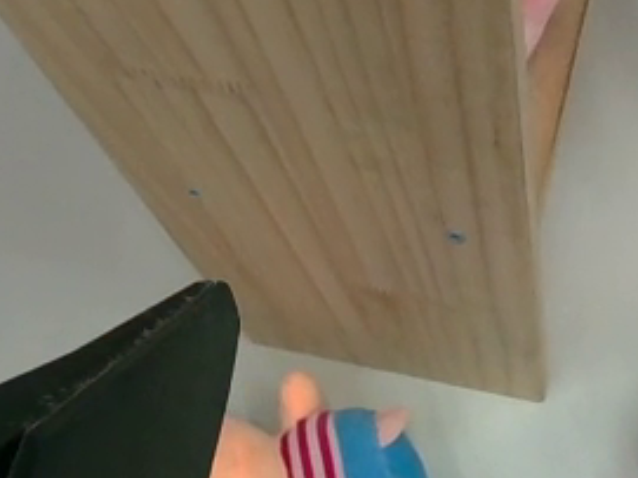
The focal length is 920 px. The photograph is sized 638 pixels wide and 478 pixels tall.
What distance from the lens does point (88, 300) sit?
692 millimetres

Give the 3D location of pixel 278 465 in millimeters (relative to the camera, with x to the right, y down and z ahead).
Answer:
(-20, 122, 516)

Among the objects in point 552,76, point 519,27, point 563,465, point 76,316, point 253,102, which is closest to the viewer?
point 519,27

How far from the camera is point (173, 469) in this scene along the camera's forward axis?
12.7cm

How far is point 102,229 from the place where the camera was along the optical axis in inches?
28.27

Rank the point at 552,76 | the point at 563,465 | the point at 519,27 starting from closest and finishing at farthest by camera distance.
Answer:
the point at 519,27 < the point at 552,76 < the point at 563,465

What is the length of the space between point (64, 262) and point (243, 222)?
286 millimetres

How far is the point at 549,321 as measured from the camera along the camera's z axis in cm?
59.9

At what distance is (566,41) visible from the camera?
0.44 m

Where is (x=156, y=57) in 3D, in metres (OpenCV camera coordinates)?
(-0.060, -0.068, 0.356)

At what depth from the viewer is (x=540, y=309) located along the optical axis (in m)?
0.47

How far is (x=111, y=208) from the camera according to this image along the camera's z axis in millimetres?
726

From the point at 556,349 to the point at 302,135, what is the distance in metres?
0.29

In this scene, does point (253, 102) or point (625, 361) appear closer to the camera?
point (253, 102)

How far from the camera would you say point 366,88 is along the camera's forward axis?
1.100 feet

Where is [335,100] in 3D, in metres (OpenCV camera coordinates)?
(0.007, -0.052, 0.348)

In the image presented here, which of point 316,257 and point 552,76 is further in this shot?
point 316,257

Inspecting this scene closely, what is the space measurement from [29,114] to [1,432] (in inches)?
29.02

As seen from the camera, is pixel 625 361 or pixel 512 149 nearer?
pixel 512 149

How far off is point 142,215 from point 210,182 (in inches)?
11.38

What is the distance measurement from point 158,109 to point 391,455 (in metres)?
0.24

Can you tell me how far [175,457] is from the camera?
128mm

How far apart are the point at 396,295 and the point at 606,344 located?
172 mm
